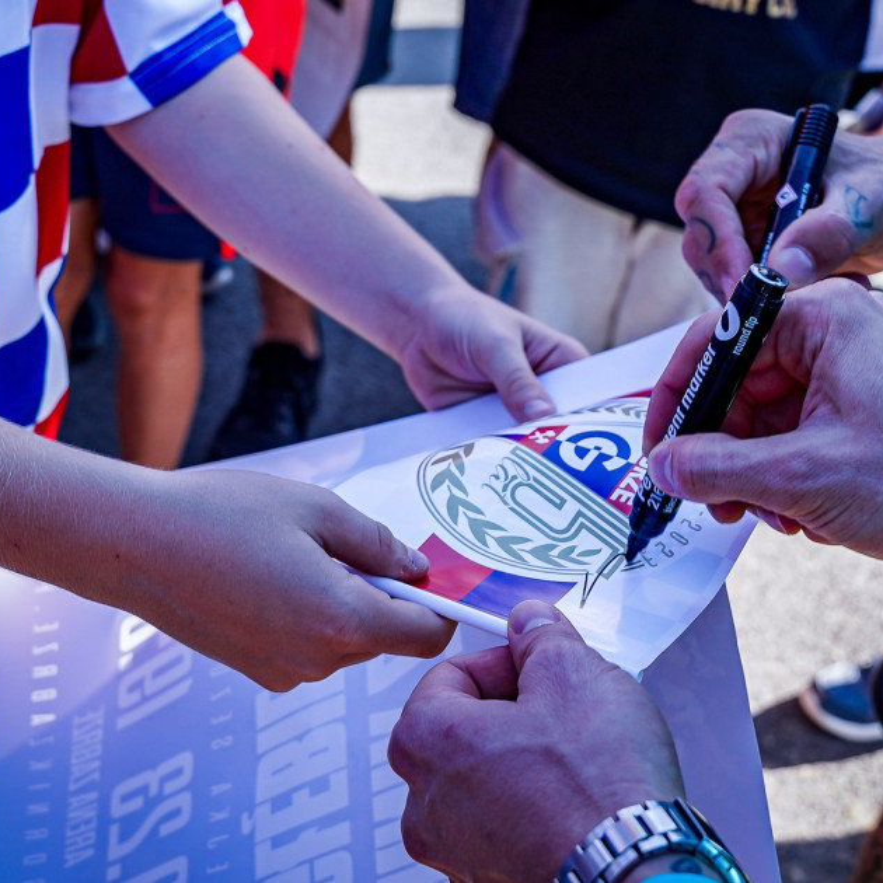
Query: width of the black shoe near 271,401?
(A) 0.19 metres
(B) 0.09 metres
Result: B
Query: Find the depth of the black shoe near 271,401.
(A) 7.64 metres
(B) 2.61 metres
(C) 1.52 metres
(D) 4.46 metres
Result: C
